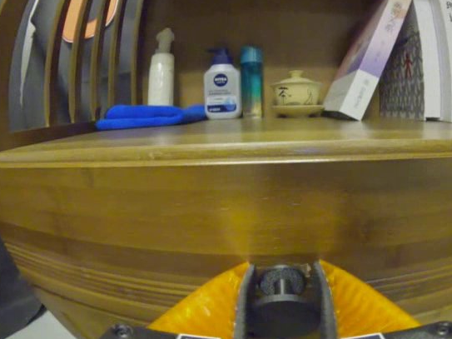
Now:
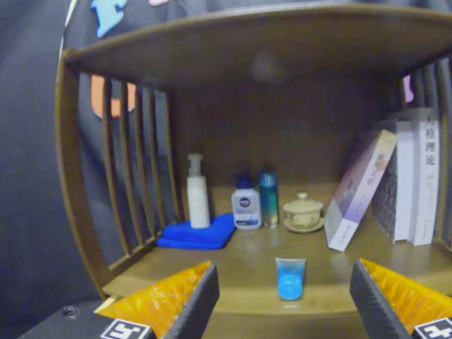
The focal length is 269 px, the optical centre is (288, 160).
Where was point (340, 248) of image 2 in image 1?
[356, 114]
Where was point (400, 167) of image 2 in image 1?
[421, 27]
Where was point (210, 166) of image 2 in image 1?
[182, 47]
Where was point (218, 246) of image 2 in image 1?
[177, 121]
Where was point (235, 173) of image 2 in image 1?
[212, 49]
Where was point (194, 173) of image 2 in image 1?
[160, 51]
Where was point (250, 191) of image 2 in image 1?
[228, 67]
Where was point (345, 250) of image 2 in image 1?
[363, 118]
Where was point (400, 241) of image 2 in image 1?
[431, 118]
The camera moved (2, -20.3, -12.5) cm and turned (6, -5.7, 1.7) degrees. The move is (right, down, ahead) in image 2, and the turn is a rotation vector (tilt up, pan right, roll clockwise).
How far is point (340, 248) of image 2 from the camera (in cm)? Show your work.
Same point in image 1: (356, 114)
Lens distortion: too large to triangulate
Depth by eye ≈ 42.6 cm
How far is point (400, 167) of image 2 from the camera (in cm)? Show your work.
Same point in image 1: (421, 27)
Lens distortion: too large to triangulate
Depth by eye ≈ 41.8 cm
